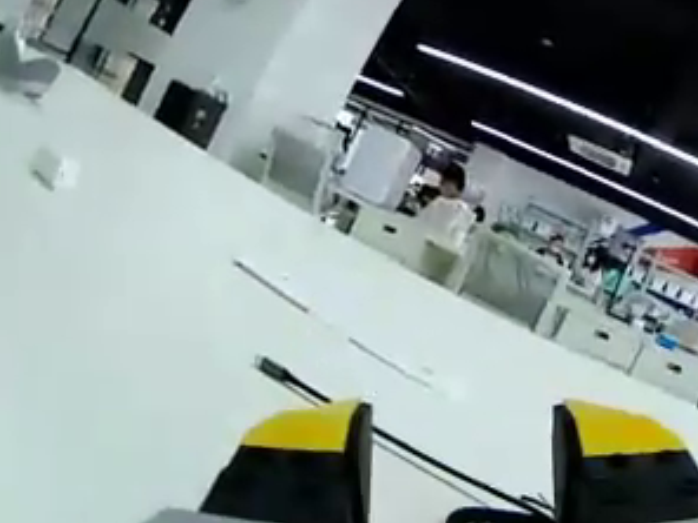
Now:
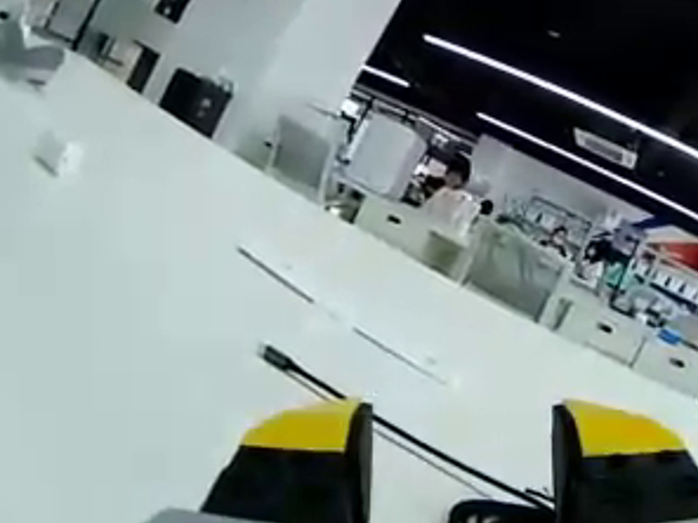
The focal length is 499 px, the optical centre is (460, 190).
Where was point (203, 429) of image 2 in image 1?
[202, 440]
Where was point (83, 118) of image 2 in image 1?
[79, 132]
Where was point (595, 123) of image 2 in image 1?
[589, 130]
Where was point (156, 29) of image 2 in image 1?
[151, 41]
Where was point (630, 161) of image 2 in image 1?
[625, 167]
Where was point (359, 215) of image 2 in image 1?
[355, 226]
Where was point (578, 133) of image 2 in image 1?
[572, 140]
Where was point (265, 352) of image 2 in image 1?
[261, 363]
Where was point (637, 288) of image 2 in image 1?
[634, 294]
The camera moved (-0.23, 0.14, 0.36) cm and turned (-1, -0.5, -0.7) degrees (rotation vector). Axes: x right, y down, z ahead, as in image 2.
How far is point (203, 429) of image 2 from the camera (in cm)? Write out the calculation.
In image 1: (202, 440)
Lens distortion: too large to triangulate
Depth ≈ 21.2 cm
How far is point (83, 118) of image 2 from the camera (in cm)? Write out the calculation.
In image 1: (79, 132)
Lens distortion: too large to triangulate
Depth ≈ 68.0 cm
